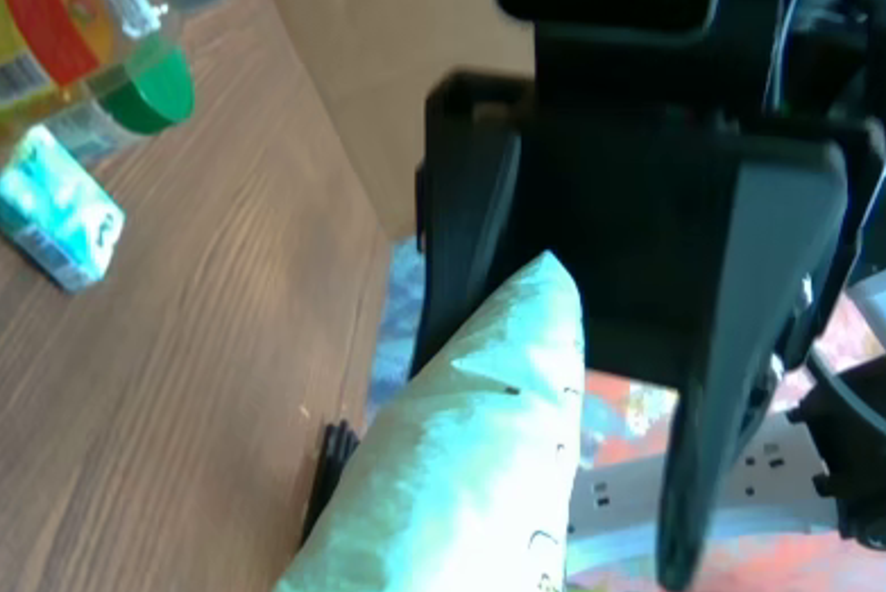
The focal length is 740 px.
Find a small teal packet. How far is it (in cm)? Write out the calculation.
Pixel: (32, 189)
Edges: (18, 243), (87, 174)
Size in the image = √((87 - 18)² + (243 - 174)²) = 98 px
Physical size ≈ 5.0 cm
Distance from the camera = focal length × physical size / size in the image = 740 × 5.0 / 98 = 37.8 cm
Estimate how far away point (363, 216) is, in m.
0.92
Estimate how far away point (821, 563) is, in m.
1.29
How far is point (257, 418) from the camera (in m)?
0.55
